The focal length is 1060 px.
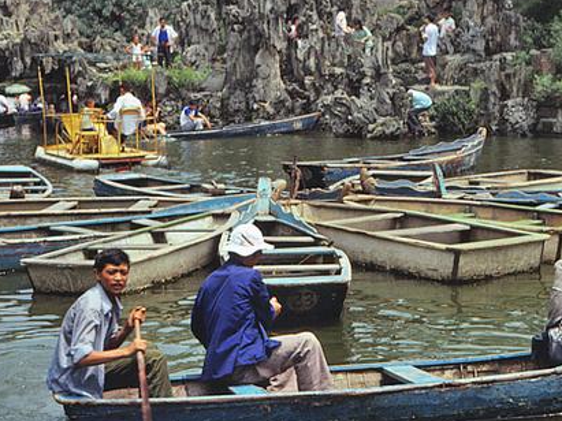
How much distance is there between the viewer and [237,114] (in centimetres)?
3869

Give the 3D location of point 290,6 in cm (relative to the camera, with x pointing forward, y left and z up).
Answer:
(3980, -36, 765)

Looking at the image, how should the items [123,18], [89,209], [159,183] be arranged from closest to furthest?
[89,209]
[159,183]
[123,18]

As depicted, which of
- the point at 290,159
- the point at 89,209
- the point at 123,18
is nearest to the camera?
the point at 89,209

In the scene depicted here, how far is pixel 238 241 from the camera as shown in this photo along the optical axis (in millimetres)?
8281

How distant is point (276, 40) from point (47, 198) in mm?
21057

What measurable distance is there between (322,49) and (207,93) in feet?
16.0

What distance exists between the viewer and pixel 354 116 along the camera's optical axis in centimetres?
3447

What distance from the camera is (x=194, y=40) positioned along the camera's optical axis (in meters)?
43.0

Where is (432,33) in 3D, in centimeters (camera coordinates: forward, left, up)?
(3620, -521, 608)

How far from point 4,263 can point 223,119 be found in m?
24.4

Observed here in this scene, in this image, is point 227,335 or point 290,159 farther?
point 290,159

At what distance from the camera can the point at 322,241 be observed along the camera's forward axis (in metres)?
13.7

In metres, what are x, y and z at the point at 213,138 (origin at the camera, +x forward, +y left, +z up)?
(34.54, 2.17, 2.33)

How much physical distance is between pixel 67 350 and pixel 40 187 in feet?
42.8

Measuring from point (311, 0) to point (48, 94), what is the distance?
12403 millimetres

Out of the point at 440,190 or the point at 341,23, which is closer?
the point at 440,190

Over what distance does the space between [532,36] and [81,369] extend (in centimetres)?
3215

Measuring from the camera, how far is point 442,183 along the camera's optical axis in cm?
1796

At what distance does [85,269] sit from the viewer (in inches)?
512

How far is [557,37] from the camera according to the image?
35.1 metres

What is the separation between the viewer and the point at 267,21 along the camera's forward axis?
3786cm

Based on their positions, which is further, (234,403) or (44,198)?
(44,198)
